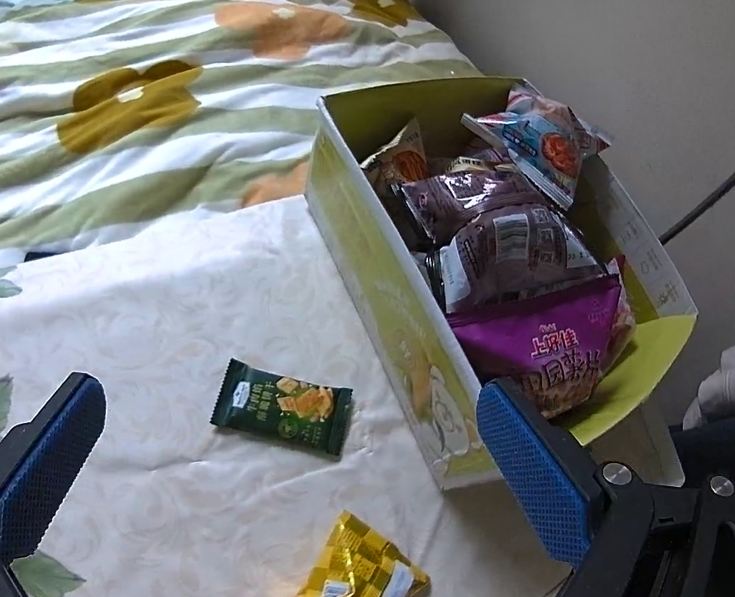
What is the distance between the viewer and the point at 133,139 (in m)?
0.595

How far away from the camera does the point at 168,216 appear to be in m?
0.583

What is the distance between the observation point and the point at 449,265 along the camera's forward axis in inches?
11.18

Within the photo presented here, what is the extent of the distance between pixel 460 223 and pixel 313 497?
218 millimetres

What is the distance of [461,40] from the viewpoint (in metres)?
1.153

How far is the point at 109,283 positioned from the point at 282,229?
16.6cm

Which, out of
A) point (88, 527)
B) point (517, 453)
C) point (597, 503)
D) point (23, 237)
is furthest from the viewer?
point (23, 237)

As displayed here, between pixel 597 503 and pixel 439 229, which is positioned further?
pixel 439 229

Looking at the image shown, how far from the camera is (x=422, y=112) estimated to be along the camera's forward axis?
38.9 cm

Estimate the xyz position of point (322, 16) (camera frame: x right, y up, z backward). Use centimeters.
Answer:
(-8.2, 63.8, -86.0)

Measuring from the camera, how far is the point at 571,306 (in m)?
0.274

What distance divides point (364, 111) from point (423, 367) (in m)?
0.214

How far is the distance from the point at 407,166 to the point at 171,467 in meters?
0.303

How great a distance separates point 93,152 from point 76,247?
0.595 ft

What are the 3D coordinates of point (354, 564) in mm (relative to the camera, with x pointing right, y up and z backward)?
(-1, -178, -258)

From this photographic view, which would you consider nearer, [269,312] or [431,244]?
[431,244]

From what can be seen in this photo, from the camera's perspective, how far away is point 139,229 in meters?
0.556

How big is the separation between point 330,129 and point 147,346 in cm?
21.9

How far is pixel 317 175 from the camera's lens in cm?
37.1

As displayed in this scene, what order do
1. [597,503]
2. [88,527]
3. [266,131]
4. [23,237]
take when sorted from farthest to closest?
[266,131] > [23,237] > [88,527] > [597,503]

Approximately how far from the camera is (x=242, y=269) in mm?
371

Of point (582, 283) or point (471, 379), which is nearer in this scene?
point (471, 379)

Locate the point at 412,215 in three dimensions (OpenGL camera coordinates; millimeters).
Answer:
(34, 60, -319)
